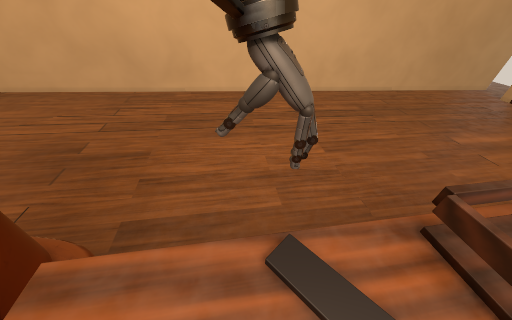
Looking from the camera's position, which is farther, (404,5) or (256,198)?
(404,5)

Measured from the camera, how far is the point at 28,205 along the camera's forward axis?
84.7 cm

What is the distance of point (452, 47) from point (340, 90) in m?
1.343

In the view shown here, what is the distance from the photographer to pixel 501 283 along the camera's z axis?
0.811 ft

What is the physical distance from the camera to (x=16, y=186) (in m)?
0.927

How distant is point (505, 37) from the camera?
7.510ft

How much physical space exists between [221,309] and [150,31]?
2158 mm

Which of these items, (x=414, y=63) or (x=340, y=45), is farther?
(x=414, y=63)

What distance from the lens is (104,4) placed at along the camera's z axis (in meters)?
1.553

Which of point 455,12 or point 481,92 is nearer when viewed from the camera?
point 455,12

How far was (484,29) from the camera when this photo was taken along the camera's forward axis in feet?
7.182

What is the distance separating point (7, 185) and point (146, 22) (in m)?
1.511

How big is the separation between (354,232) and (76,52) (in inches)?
97.02

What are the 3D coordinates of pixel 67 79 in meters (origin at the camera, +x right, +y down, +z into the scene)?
(-1.761, -0.752, 1.818)

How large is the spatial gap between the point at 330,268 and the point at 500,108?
3292 mm

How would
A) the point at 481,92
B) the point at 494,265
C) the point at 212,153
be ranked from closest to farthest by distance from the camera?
the point at 494,265, the point at 212,153, the point at 481,92

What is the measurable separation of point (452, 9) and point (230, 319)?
3.226 metres

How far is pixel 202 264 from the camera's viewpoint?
10.28 inches

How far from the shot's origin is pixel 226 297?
23.3 cm

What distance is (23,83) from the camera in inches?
70.09

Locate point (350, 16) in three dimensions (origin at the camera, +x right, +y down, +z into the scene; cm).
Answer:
(91.8, -139.4, 189.1)

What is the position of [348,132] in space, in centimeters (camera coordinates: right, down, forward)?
(72.5, -21.5, 152.5)

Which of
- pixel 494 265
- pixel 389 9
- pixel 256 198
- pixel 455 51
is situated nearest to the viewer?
pixel 494 265
